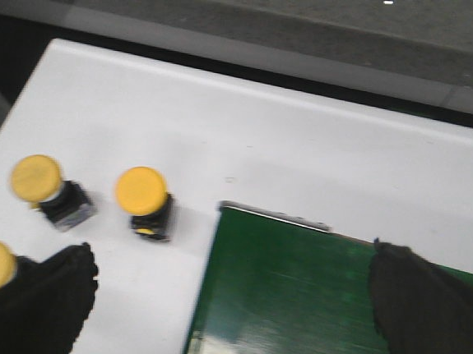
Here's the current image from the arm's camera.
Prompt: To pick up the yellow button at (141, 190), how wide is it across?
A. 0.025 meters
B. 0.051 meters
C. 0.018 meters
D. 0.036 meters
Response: D

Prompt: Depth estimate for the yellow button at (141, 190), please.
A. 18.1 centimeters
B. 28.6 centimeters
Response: B

